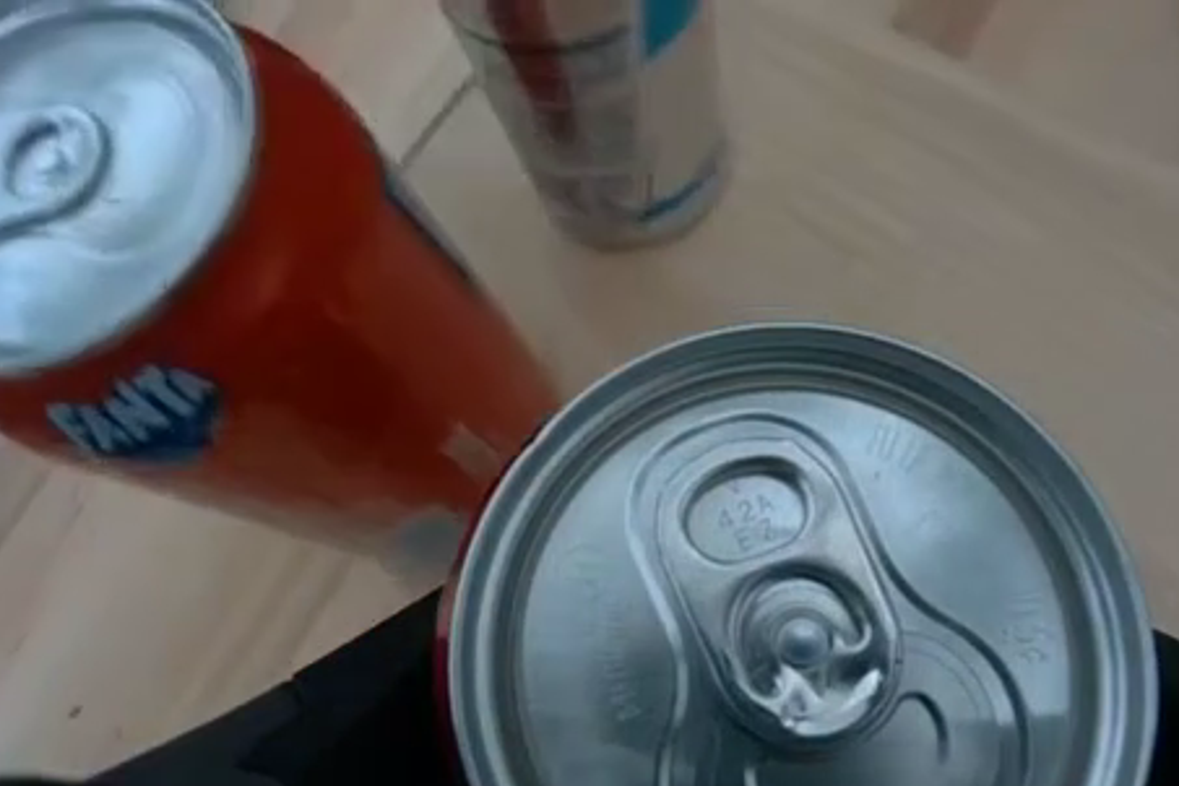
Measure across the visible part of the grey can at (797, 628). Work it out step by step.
Physical size ~ 5.8 cm
Edges: (451, 628), (1149, 628)
Apparent size = 1149 - 451 = 698 px
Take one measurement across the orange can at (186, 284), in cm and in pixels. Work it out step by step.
Physical size ~ 5.7 cm
Edges: (53, 456), (334, 94)
Apparent size = sqrt((334 - 53)**2 + (456 - 94)**2) = 458 px
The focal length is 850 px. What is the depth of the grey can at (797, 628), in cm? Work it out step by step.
Depth = focal length * physical size / apparent size = 850 * 5.8 / 698 = 7.1 cm
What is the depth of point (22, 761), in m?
0.253
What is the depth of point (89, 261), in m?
0.093
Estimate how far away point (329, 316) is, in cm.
10.7
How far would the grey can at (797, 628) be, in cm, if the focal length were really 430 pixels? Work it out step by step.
Depth = focal length * physical size / apparent size = 430 * 5.8 / 698 = 3.6 cm
